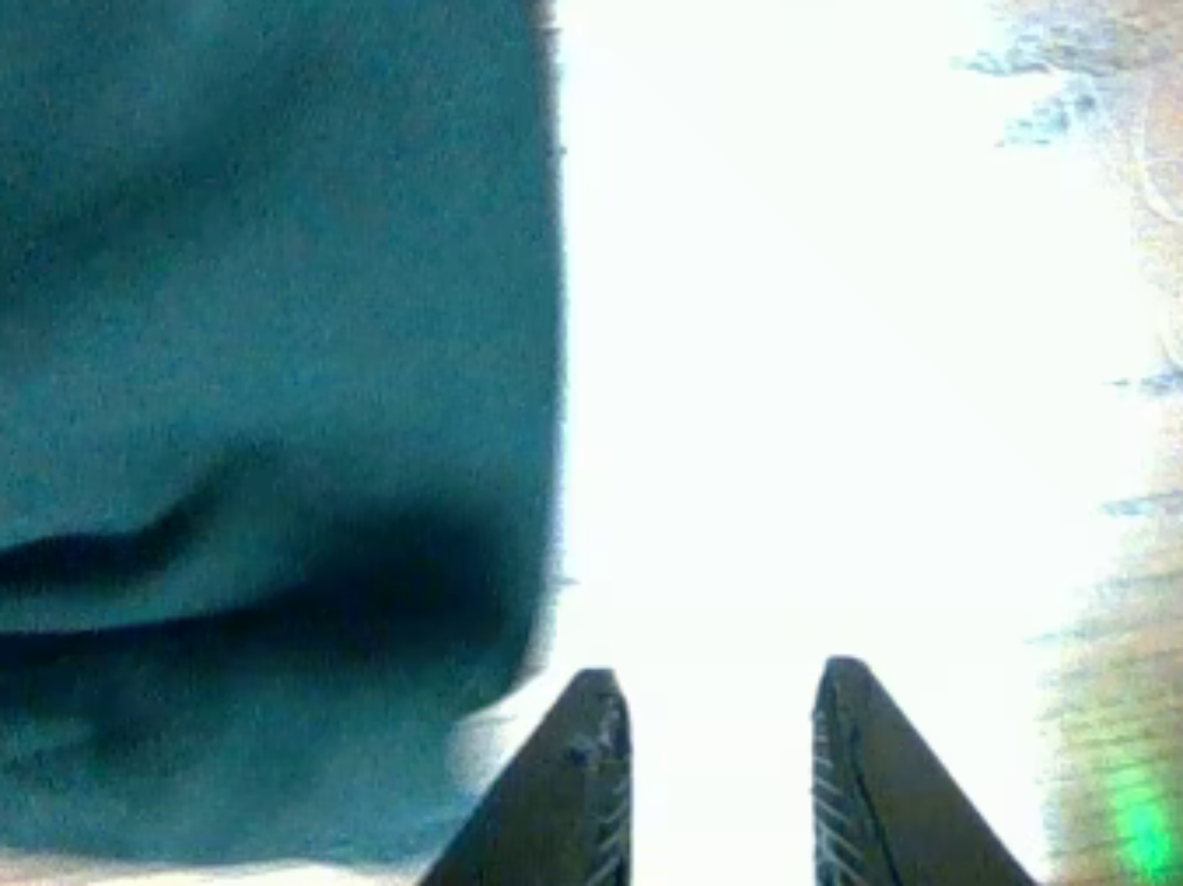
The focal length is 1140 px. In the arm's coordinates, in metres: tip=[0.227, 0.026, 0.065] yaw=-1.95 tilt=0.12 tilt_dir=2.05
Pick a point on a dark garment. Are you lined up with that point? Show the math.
Dark garment: pixel (82, 253)
Where the gripper would land: (761, 300)
Offset right in the image: about -0.101 m
Offset up in the image: about 0.005 m
Image right, in the arm's axes = (cos(yaw), sin(yaw)) = (cos(-1.95), sin(-1.95)) = (-0.370, -0.929)
Image up, in the arm's axes = (-sin(yaw), cos(yaw)) = (0.929, -0.370)
Move = offset right * image right + offset up * image up = -0.101 * (-0.370, -0.929) + 0.005 * (0.929, -0.370) = (0.042, 0.092) m
Goal = tip + move = (0.227, 0.026) + (0.042, 0.092) = (0.269, 0.118) m
Length of the move = sqrt(0.042^2 + 0.092^2) = 0.101 m
Lined up (within 0.02 m)? 0.101 >= 0.02, so no
